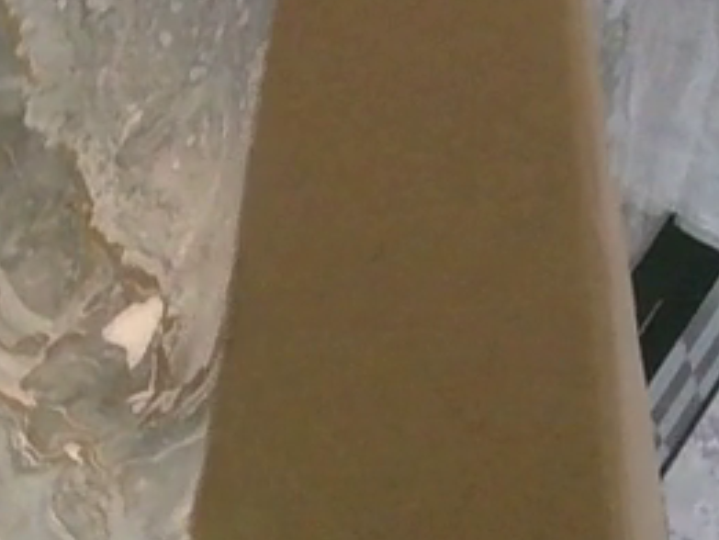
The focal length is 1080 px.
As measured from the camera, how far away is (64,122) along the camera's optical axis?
224 millimetres

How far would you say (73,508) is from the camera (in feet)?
0.993

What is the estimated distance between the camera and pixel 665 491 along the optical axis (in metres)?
0.914

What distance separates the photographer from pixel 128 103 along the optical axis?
0.772ft

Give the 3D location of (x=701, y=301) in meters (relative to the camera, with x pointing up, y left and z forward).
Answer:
(-0.016, -0.183, 0.590)

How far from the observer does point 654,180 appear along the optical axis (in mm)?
558

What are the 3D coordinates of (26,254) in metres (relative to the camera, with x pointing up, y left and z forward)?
(0.004, 0.073, 0.236)

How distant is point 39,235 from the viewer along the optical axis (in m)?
0.237

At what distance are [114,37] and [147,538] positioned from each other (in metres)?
0.178

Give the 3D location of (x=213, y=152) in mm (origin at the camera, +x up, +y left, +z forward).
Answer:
(29, 37, 268)

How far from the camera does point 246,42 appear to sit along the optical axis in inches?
10.09

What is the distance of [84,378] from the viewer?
0.276 metres

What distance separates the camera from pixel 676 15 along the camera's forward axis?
466 mm
